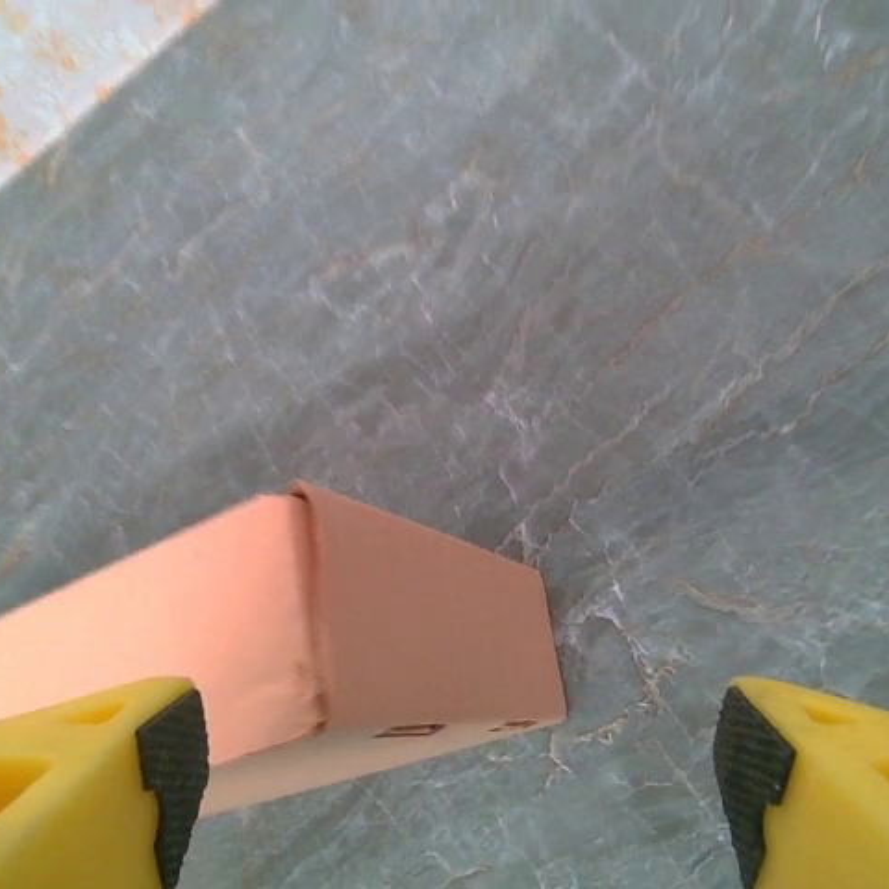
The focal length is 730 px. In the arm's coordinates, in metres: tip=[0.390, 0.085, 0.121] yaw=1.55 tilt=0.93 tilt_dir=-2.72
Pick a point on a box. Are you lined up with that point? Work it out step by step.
Box: pixel (415, 630)
Spot straight below the gripper: (669, 709)
Gap right in the picture ≈ -0.029 m
Gap up in the picture ≈ 0.014 m
Picture right, in the arm's axes = (cos(yaw), sin(yaw)) = (cos(1.55), sin(1.55)) = (0.021, 1.000)
Picture up, in the arm's axes = (-sin(yaw), cos(yaw)) = (-1.000, 0.021)
Move = gap right · picture right + gap up · picture up = -0.029 · (0.021, 1.000) + 0.014 · (-1.000, 0.021) = (-0.015, -0.029) m
Target = tip + move = (0.390, 0.085) + (-0.015, -0.029) = (0.375, 0.056) m
Length of the move = √((-0.015)² + (-0.029)²) = 0.033 m
Lined up (within 0.02 m)? 0.033 ≥ 0.02, so no
